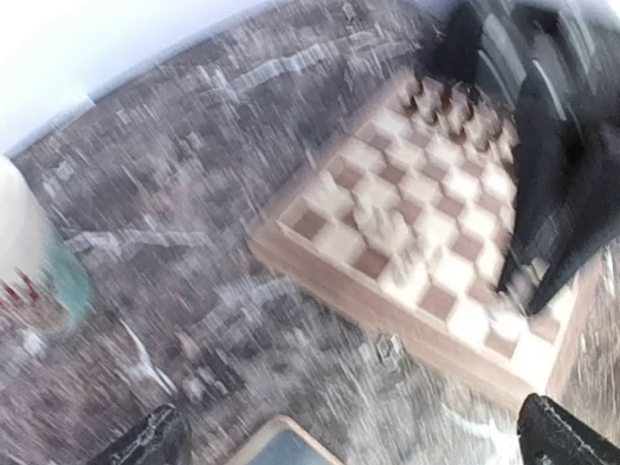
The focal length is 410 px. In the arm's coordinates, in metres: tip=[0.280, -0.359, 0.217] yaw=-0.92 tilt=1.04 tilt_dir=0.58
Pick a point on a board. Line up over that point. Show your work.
Board: at (368, 219)
Where the gripper would land: (322, 451)
Offset right in the picture ≈ 0.035 m
Offset up in the picture ≈ 0.183 m
Picture right, in the arm's axes = (cos(yaw), sin(yaw)) = (cos(-0.92), sin(-0.92)) = (0.606, -0.796)
Picture up, in the arm's axes = (-sin(yaw), cos(yaw)) = (0.796, 0.606)
Move = offset right × picture right + offset up × picture up = 0.035 × (0.606, -0.796) + 0.183 × (0.796, 0.606) = (0.167, 0.083) m
Goal = tip + move = (0.280, -0.359) + (0.167, 0.083) = (0.447, -0.276) m
Length of the move = √(0.167² + 0.083²) = 0.186 m
Lined up already (within 0.02 m)? 0.186 ≥ 0.02, so no
